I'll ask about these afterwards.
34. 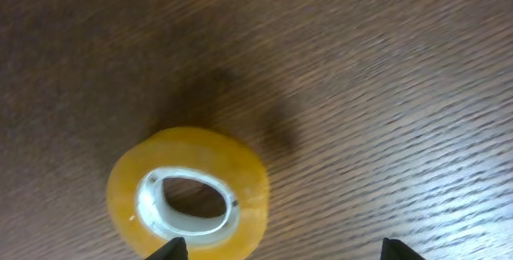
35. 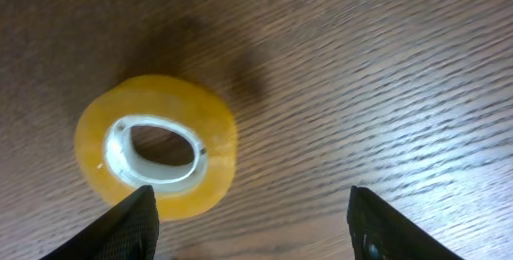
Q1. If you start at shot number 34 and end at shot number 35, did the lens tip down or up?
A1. down

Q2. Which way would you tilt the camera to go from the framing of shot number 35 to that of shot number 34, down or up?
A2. up

